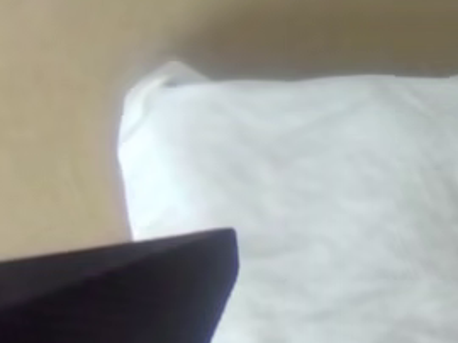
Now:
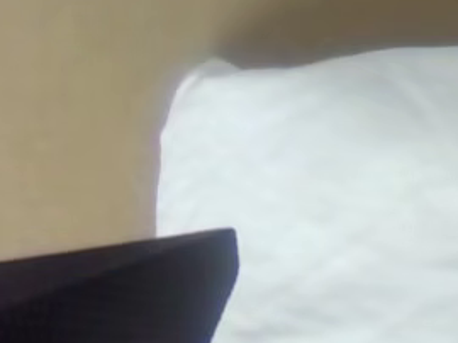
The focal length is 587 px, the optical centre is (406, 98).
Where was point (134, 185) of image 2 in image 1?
[114, 178]
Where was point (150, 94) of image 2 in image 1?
[129, 79]
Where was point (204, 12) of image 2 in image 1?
out of view
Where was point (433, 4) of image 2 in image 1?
out of view
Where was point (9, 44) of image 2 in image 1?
out of view
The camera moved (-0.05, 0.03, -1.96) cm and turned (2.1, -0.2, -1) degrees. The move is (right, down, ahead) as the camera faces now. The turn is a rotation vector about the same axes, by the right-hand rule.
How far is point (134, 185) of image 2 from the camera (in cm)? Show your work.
Match in image 1: (114, 178)
Lens distortion: too large to triangulate
Depth ~ 24.1 cm
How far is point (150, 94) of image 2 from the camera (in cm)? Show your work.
Match in image 1: (129, 79)
Lens distortion: too large to triangulate
Depth ~ 26.1 cm
